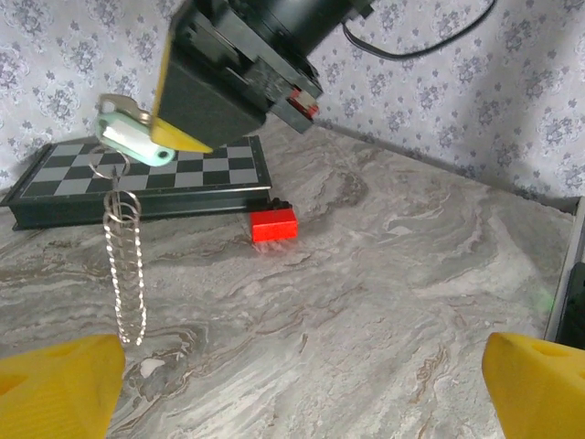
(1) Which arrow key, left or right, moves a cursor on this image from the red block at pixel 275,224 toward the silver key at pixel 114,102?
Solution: left
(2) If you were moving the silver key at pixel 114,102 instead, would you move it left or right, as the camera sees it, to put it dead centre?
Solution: right
